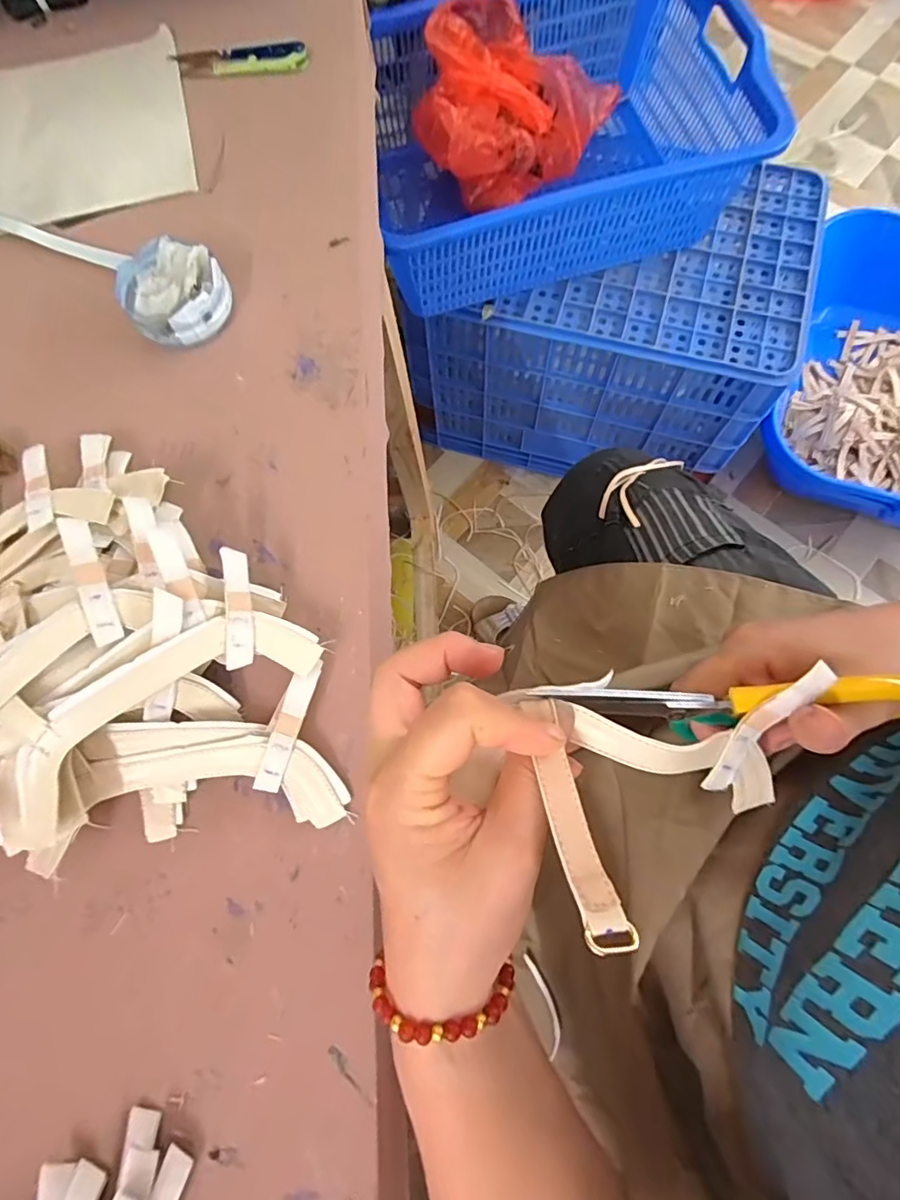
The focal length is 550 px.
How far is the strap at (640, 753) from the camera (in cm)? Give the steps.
Edges: (504, 696), (823, 694)
Actual size: about 12.6 cm
Size in pixels = sqrt((823 - 504)^2 + (696 - 694)^2) = 319 px
Depth = focal length * actual size / size in pixels = 550 * 12.6 / 319 = 21.7 cm
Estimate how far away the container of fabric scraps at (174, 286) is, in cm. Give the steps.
Edges: (115, 294), (233, 294)
Actual size: about 8.1 cm
Size in pixels = 233 - 115 = 118 px
Depth = focal length * actual size / size in pixels = 550 * 8.1 / 118 = 37.8 cm
